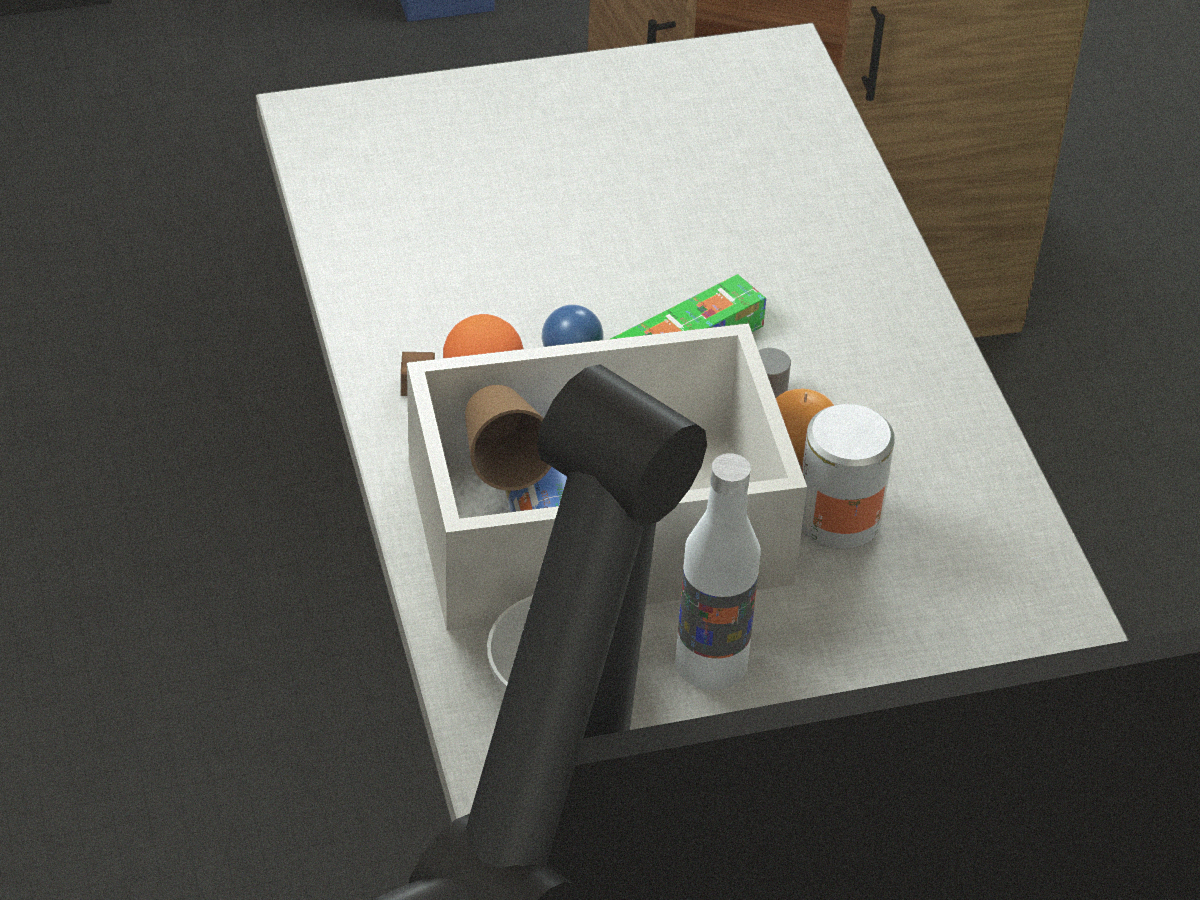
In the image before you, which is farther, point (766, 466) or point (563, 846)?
point (766, 466)

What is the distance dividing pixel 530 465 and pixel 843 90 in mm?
705

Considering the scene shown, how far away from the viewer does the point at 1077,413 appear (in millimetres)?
3850

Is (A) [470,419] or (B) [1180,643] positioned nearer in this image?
(B) [1180,643]

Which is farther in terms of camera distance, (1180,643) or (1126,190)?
(1126,190)

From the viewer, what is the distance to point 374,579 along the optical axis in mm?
3586

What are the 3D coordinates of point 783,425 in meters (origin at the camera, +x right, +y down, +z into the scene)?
(0.154, -0.021, 2.349)

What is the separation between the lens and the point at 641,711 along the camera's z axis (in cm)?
228.1

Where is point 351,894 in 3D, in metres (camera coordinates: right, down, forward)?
(-0.287, 0.514, 3.241)

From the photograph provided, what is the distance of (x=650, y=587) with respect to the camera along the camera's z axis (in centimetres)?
234.9

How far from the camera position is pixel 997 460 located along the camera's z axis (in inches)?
98.40

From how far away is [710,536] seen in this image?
219.0cm

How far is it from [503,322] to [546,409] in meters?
0.108

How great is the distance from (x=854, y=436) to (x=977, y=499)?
168mm

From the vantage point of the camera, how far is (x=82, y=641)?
3495 mm

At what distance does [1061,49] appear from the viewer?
3601 millimetres

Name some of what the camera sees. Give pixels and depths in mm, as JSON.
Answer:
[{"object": "bottle", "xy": [719, 583], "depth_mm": 2207}, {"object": "ball", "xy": [571, 326], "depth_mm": 2524}]

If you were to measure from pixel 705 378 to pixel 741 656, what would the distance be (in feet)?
0.947
